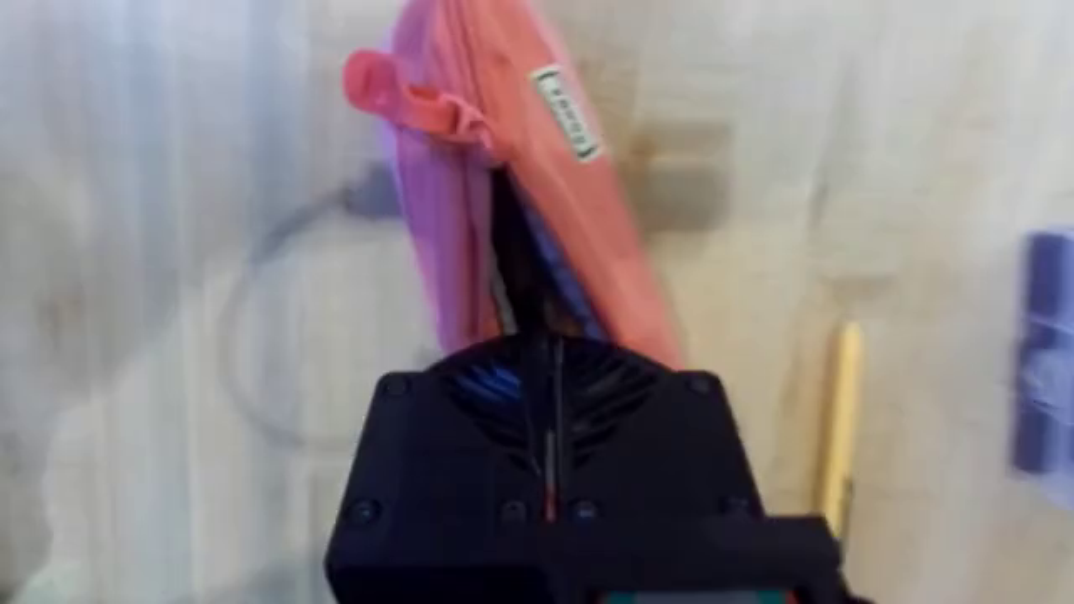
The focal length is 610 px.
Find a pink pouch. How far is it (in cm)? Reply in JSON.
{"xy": [472, 89], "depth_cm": 19.3}
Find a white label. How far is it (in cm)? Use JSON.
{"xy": [549, 83], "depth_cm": 21.4}
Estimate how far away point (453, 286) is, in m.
0.21
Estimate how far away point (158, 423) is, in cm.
28.7
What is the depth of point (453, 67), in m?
0.19
